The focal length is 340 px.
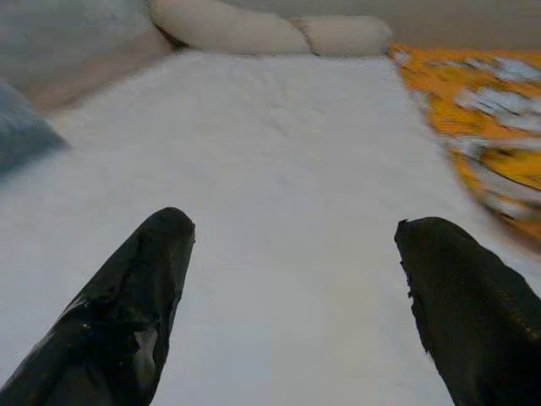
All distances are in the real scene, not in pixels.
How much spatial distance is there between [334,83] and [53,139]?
62.0 centimetres

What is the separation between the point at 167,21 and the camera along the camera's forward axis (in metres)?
1.053

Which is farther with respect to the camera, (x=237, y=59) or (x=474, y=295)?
(x=237, y=59)

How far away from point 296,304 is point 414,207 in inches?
8.86

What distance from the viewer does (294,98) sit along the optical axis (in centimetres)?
77.1

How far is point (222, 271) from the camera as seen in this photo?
0.358 meters

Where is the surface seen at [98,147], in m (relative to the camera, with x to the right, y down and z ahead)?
(-0.279, -0.089, 0.562)

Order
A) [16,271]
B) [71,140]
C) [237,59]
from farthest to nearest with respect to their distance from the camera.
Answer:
[237,59], [71,140], [16,271]

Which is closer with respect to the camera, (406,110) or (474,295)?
(474,295)

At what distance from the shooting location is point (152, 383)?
2.68 inches

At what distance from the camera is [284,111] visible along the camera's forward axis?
0.706 m

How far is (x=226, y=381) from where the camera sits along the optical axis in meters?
0.270

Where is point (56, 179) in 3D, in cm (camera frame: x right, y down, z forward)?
(-29.8, -3.1, 48.1)

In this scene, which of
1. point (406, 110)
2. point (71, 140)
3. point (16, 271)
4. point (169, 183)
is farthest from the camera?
point (406, 110)

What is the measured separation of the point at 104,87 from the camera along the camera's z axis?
2.643 ft

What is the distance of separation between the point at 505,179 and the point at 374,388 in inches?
14.16

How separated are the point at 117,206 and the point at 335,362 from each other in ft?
1.039

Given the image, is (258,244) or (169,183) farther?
(169,183)

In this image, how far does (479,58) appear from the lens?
1.019 metres

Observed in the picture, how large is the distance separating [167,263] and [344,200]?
40.3cm

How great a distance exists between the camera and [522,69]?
0.940 metres

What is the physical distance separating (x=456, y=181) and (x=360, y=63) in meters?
0.613

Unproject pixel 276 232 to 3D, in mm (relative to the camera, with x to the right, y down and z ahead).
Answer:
(9, 36, 409)
